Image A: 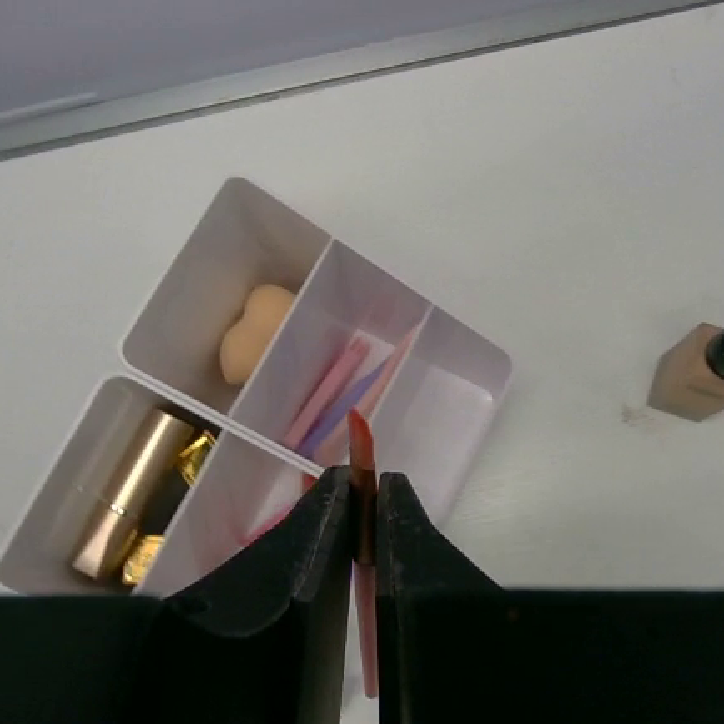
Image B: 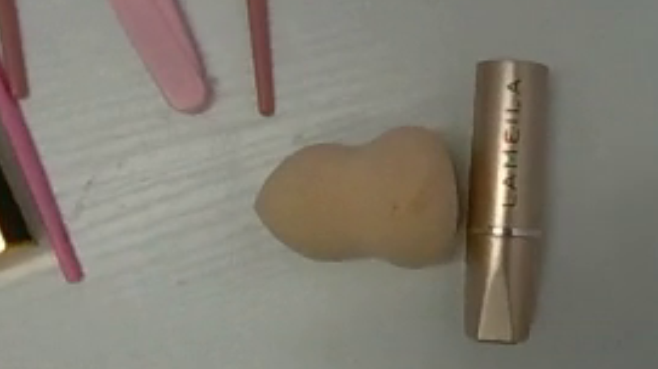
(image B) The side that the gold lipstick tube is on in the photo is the right.
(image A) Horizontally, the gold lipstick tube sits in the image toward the left.
